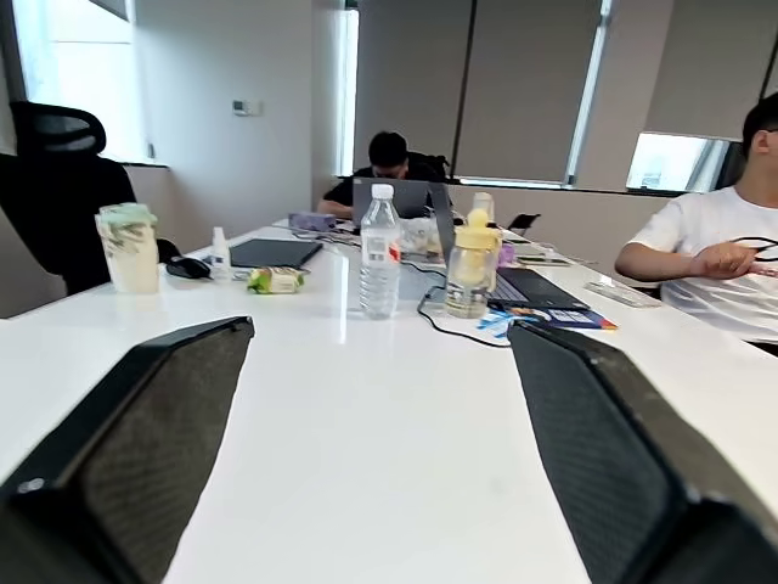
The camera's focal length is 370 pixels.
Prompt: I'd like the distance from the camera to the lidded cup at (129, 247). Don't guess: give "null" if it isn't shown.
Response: The lidded cup at (129, 247) sits about 65.0cm away.

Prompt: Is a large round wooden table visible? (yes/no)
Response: no

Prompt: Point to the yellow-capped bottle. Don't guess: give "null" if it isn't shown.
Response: (469, 268)

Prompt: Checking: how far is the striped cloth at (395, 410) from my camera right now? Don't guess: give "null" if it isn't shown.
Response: null

